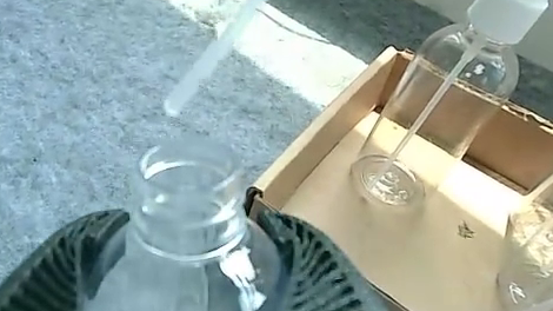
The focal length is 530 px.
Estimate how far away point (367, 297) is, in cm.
9.1
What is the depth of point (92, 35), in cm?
33.4
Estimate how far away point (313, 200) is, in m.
0.263
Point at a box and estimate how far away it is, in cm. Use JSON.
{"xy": [430, 260], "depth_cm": 24.9}
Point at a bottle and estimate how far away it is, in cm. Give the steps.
Position in the image: (461, 74)
Edges: (432, 34), (510, 95)
Apparent size = √((510 − 432)² + (95 − 34)²) = 99 px
Actual size ≈ 3.9 cm
Depth = focal length × actual size / apparent size = 530 × 3.9 / 99 = 20.9 cm
